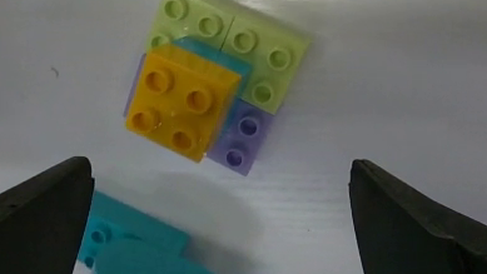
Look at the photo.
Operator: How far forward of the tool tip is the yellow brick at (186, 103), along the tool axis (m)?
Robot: 0.029
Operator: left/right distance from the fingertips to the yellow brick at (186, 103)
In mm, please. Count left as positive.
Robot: 12
